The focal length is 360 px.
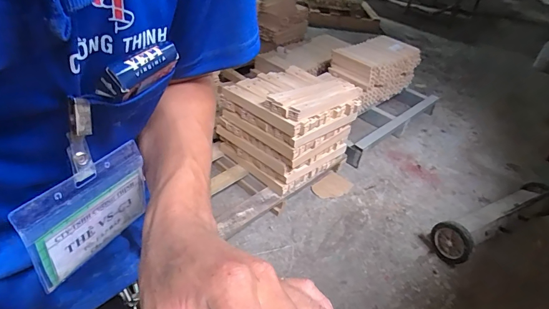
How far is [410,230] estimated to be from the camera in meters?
1.665

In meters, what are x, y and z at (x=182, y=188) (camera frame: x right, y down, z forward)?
(-0.068, 0.025, 0.267)

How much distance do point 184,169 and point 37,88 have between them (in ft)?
0.362

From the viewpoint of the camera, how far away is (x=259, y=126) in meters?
1.533

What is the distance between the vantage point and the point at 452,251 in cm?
145.6

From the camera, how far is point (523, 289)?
1.498 metres

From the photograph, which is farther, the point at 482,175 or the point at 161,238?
the point at 482,175

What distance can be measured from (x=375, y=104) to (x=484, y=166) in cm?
74.7

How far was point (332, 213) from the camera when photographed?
166.6 cm

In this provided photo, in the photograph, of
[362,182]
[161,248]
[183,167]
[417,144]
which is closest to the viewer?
[161,248]

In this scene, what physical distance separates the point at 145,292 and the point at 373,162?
1.993m

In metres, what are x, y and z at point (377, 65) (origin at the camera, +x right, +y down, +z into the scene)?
(0.639, -0.557, 2.248)

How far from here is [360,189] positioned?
1.844m

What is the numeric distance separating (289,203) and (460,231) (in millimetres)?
716

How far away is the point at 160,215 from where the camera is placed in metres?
0.243

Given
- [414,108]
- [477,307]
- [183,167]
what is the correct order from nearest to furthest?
[183,167] < [477,307] < [414,108]

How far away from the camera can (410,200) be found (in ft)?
5.869

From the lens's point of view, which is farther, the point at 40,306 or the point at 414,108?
the point at 414,108

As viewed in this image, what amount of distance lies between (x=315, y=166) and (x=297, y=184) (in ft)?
0.434

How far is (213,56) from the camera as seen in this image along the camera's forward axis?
33.5 cm

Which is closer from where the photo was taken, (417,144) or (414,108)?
(417,144)

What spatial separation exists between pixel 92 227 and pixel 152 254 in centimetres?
9.2

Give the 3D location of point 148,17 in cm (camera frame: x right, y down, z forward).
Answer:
(-8.5, -9.2, 24.2)
